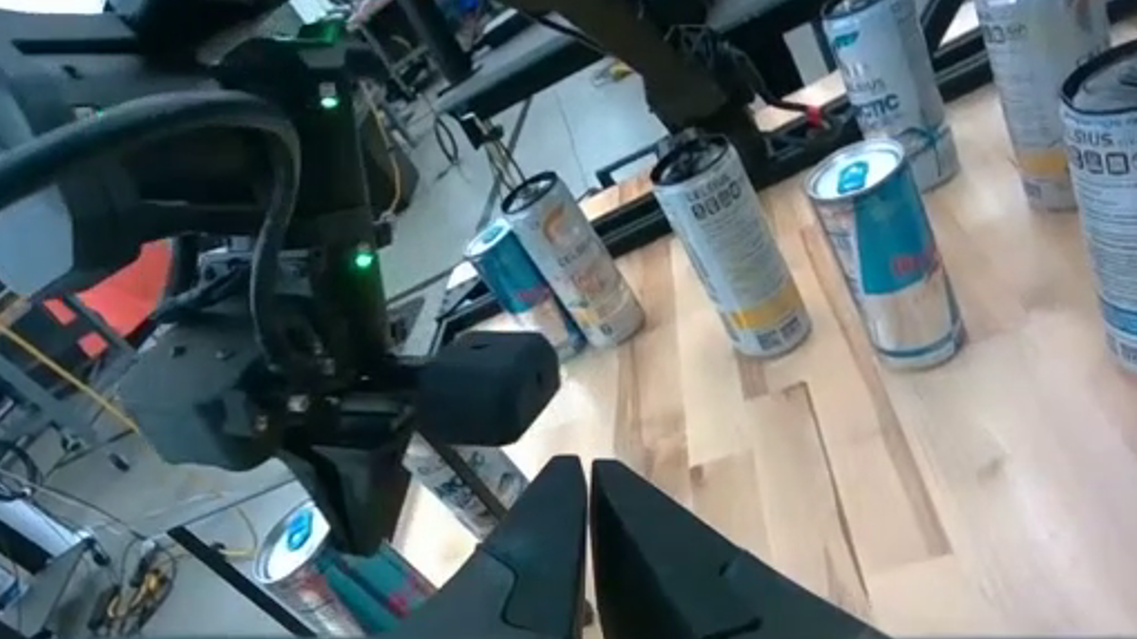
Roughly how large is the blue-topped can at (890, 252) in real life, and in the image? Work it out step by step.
Actual span ≈ 14.1 cm
Opposite edges: (845, 147), (938, 363)
Apparent span = sqrt((938 - 845)^2 + (363 - 147)^2) = 235 px
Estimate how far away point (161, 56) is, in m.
0.224
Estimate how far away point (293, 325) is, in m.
0.242
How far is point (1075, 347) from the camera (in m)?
0.391
